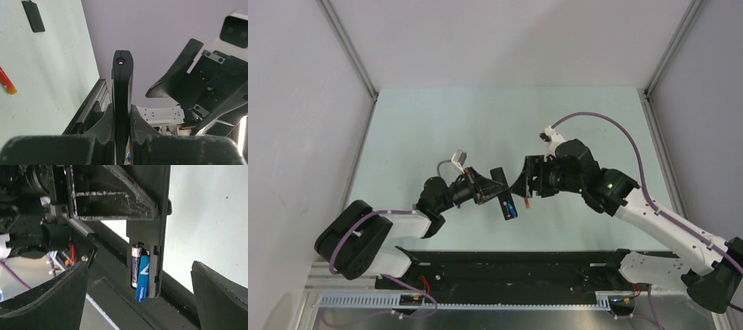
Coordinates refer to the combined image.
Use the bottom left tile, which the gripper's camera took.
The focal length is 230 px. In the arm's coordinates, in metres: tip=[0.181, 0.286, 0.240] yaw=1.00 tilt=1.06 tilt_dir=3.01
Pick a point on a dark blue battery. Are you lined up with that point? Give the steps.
Dark blue battery: at (136, 265)
Going straight down, the gripper lands at: (237, 252)
Offset right in the picture ≈ -0.044 m
Offset up in the picture ≈ -0.007 m
Picture right, in the arm's axes = (cos(yaw), sin(yaw)) = (cos(1.00), sin(1.00)) = (0.540, 0.841)
Picture up, in the arm's axes = (-sin(yaw), cos(yaw)) = (-0.841, 0.540)
Move = offset right × picture right + offset up × picture up = -0.044 × (0.540, 0.841) + (-0.007) × (-0.841, 0.540) = (-0.018, -0.041) m
New position = tip + move = (0.181, 0.286) + (-0.018, -0.041) = (0.163, 0.245) m
Distance to move = √((-0.018)² + (-0.041)²) = 0.045 m
Lined up (within 0.02 m)? 0.045 ≥ 0.02, so no
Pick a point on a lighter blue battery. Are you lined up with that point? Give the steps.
Lighter blue battery: at (144, 281)
Going straight down, the gripper lands at: (237, 252)
Offset right in the picture ≈ -0.036 m
Offset up in the picture ≈ -0.020 m
Picture right, in the arm's axes = (cos(yaw), sin(yaw)) = (cos(1.00), sin(1.00)) = (0.540, 0.841)
Picture up, in the arm's axes = (-sin(yaw), cos(yaw)) = (-0.841, 0.540)
Move = offset right × picture right + offset up × picture up = -0.036 × (0.540, 0.841) + (-0.020) × (-0.841, 0.540) = (-0.003, -0.041) m
New position = tip + move = (0.181, 0.286) + (-0.003, -0.041) = (0.178, 0.245) m
Distance to move = √((-0.003)² + (-0.041)²) = 0.041 m
Lined up (within 0.02 m)? 0.041 ≥ 0.02, so no
